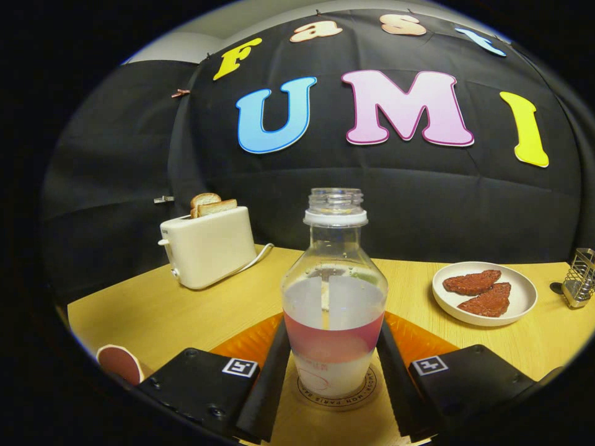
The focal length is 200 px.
**Depth to the surface at (252,145), please. Report lengths in cm. Use a full sentence.**
The depth at the surface at (252,145) is 63.6 cm.

**Depth to the light yellow wood-grain table near (182,310), please. Report lengths in cm. Use a full sentence.**
The depth at the light yellow wood-grain table near (182,310) is 30.2 cm.

**Depth to the surface at (278,117), please. Report lengths in cm. Use a full sentence.**
The depth at the surface at (278,117) is 56.5 cm.

**Depth to the cream two-slot toaster near (207,246), please. Report lengths in cm. Use a full sentence.**
The depth at the cream two-slot toaster near (207,246) is 39.3 cm.

